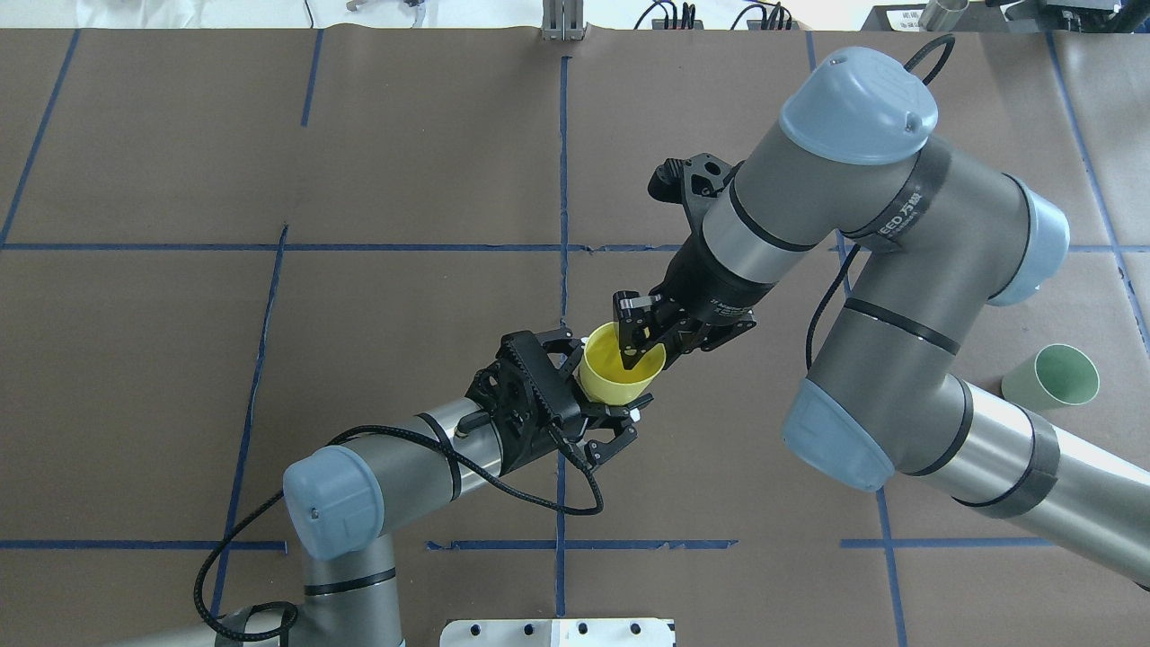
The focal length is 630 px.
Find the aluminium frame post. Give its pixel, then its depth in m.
(561, 20), 0.990 m
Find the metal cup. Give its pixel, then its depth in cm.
(936, 14), 108.3 cm
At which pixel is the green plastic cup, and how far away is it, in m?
(1061, 374), 0.801 m
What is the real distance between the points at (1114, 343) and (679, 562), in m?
0.669
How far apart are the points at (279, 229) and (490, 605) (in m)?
0.589
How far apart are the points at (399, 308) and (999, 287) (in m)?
0.692
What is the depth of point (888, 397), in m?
0.389
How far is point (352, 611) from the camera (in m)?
0.508
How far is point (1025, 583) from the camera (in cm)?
74.5
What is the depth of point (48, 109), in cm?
97.6
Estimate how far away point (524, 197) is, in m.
0.929
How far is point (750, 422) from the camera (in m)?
0.810
